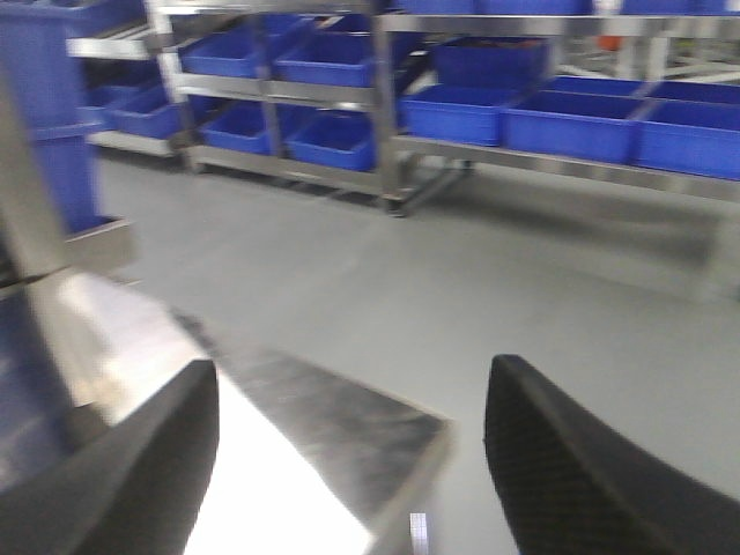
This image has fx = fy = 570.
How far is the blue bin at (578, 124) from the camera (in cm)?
182.7
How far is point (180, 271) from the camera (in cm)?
220.5
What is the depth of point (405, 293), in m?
2.03
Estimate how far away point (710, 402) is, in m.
1.51
